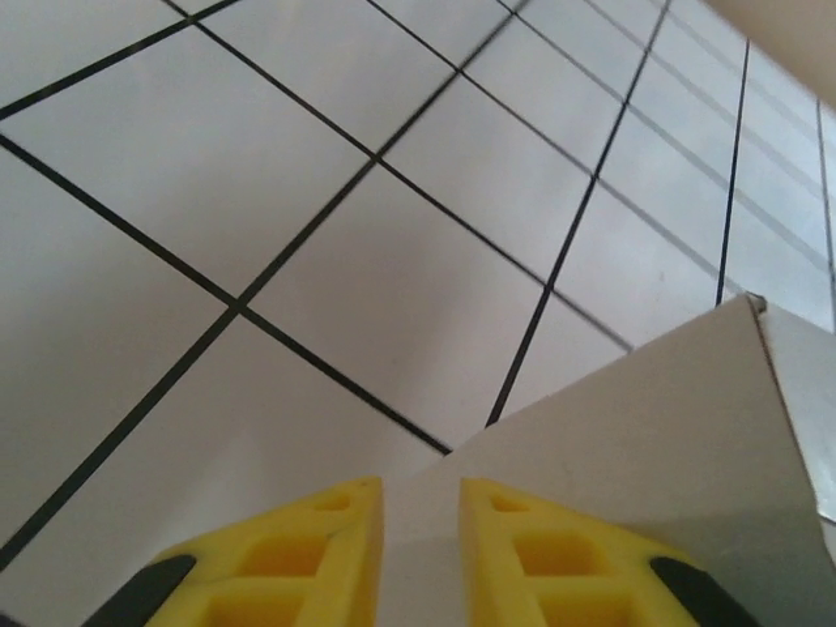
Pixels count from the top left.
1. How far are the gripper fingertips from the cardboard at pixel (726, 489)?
approx 5.0 cm
